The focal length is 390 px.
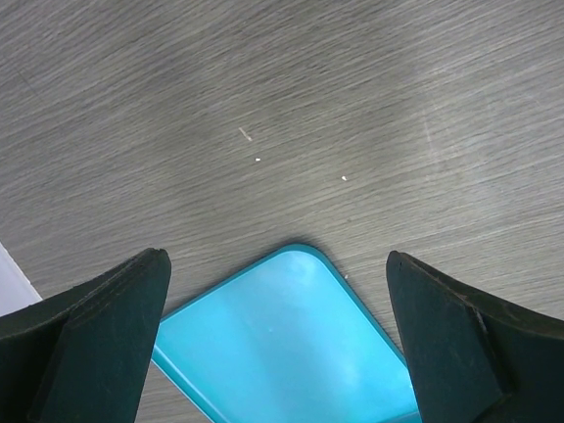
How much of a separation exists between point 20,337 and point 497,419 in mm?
90

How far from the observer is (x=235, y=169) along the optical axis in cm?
25.1

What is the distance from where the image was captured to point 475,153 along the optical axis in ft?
0.708

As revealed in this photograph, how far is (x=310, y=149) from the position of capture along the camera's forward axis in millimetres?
234

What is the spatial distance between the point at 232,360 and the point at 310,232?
0.469 feet

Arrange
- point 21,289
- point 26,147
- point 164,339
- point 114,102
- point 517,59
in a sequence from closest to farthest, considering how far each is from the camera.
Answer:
point 517,59 < point 114,102 < point 26,147 < point 164,339 < point 21,289

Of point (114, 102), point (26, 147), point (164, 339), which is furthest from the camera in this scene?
point (164, 339)

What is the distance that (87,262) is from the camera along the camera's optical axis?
1.024ft

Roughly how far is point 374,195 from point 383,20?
0.098 m

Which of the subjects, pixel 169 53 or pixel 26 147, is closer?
pixel 169 53

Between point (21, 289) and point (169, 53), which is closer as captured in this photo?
point (169, 53)

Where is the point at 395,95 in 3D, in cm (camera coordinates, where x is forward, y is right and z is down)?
(21.2, 6.3, -6.4)

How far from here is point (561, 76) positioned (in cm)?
19.2

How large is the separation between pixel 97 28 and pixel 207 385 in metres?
0.293

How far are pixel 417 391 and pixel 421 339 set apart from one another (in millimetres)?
18

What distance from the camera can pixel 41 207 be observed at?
297 millimetres

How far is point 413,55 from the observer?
0.202m

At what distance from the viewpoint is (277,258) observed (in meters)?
0.270

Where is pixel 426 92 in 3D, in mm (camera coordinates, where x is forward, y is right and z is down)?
(208, 79, -65)

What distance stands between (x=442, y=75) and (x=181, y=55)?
148 millimetres

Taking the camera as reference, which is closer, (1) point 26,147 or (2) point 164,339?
(1) point 26,147

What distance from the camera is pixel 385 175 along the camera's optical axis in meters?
0.232

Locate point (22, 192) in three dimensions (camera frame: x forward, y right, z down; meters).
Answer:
(0.295, -0.200, -0.015)
